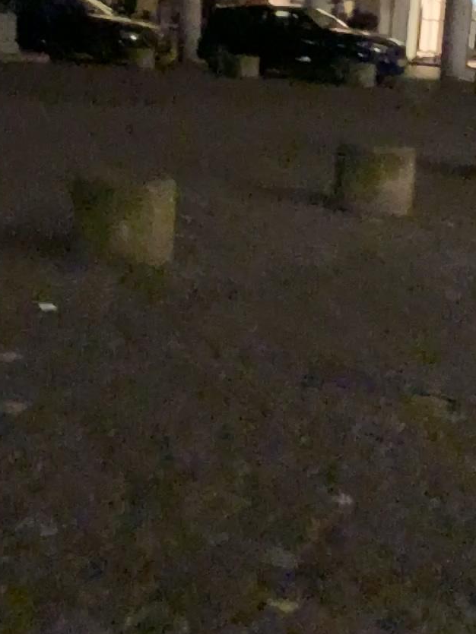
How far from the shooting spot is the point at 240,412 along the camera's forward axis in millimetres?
3839

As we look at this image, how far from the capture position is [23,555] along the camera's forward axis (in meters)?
2.79

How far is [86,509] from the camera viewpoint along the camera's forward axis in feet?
10.0

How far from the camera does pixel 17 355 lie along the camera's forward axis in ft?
14.2

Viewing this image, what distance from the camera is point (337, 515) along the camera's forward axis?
3.08m

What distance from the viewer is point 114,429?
3.64 meters
